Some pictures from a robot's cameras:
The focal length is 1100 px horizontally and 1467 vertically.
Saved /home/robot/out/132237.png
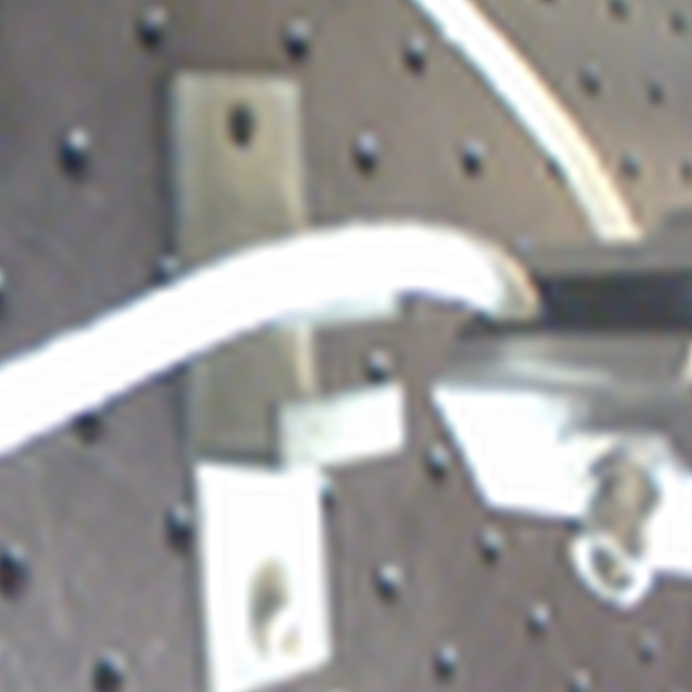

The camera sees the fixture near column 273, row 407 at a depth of 7.1 in.
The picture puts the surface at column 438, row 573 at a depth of 9.6 in.
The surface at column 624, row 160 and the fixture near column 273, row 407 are 6.3 in apart.
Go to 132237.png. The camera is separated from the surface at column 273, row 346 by 8.1 in.
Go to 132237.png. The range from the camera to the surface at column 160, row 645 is 7.6 in.
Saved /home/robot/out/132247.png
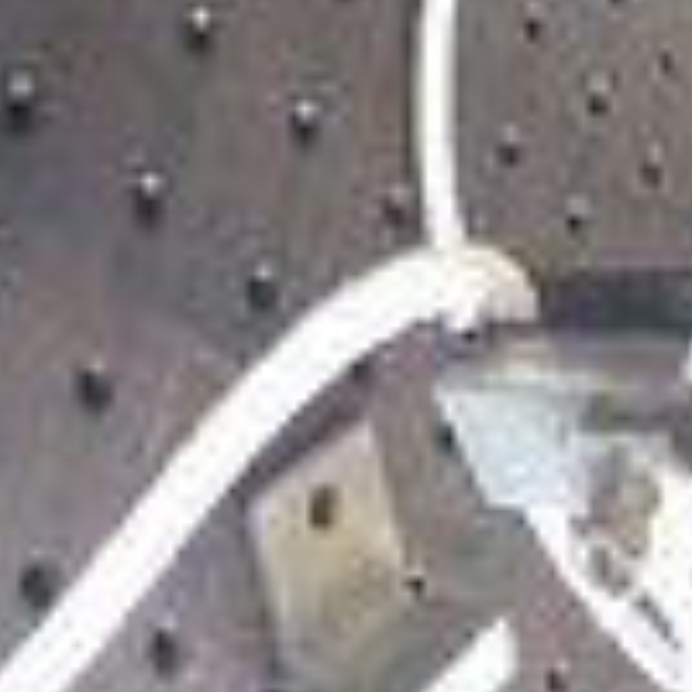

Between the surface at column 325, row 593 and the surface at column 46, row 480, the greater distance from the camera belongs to the surface at column 325, row 593.
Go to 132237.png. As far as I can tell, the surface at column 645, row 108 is 12.1 in from the camera.
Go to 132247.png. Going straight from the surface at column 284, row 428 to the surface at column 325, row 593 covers 0.9 in.
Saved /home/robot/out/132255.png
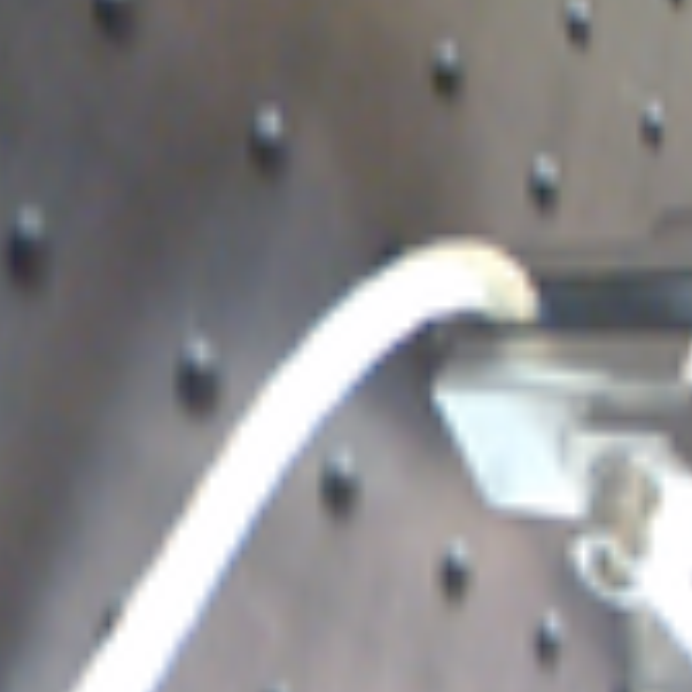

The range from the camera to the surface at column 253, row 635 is 5.2 in.
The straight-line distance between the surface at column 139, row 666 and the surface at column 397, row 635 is 2.0 in.
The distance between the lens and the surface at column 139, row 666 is 4.2 in.
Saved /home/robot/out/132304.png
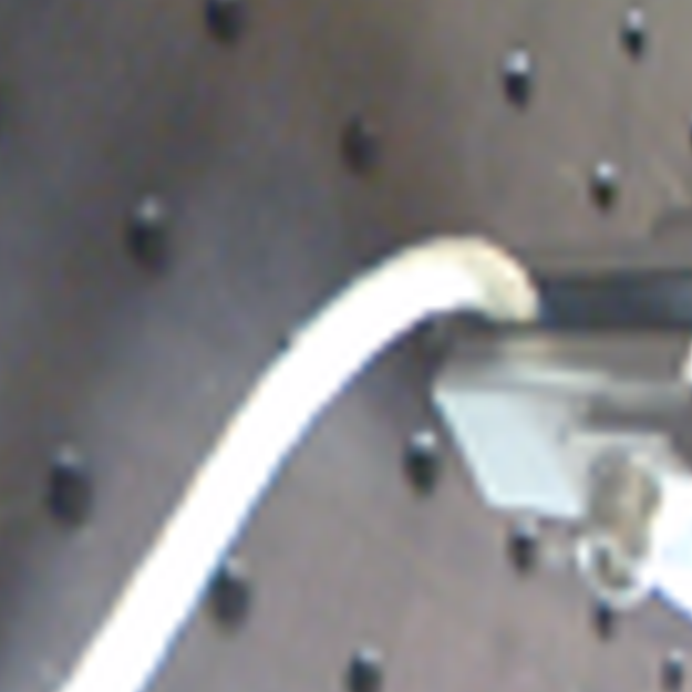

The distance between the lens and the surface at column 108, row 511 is 4.8 in.
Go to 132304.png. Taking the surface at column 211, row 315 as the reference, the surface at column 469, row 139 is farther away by 1.2 in.
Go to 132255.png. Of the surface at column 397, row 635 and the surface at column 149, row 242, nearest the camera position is the surface at column 149, row 242.
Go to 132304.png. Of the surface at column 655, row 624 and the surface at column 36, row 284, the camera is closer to the surface at column 36, row 284.
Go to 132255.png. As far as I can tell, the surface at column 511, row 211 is 6.6 in from the camera.
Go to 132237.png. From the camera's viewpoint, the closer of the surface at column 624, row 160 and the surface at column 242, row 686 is the surface at column 242, row 686.
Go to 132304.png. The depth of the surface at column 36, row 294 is 4.6 in.
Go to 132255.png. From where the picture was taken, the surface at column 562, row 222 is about 6.9 in away.
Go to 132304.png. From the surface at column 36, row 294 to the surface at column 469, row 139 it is 2.8 in.
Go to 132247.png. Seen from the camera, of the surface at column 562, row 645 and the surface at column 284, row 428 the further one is the surface at column 562, row 645.
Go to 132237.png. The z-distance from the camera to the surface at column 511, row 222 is 10.4 in.
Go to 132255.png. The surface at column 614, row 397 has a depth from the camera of 4.7 in.
